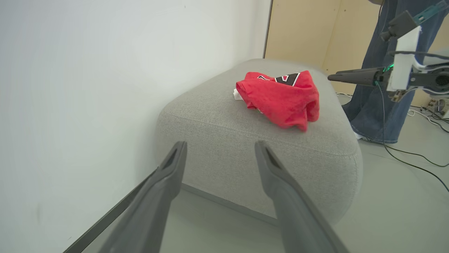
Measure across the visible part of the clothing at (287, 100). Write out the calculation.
True span ≈ 15.5 cm
Endpoints: (245, 102), (318, 100)
Span in pixels = √((318 − 245)² + (102 − 100)²) = 73 px
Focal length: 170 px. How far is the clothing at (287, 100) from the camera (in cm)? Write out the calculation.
Distance = focal length × true span ÷ span in pixels = 170 × 15.5 ÷ 73 = 36.1 cm
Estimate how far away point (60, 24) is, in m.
0.283
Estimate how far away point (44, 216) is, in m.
0.333
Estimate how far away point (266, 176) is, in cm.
9.0
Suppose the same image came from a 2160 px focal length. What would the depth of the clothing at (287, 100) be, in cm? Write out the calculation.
Distance = focal length × true span ÷ span in pixels = 2160 × 15.5 ÷ 73 = 458.6 cm
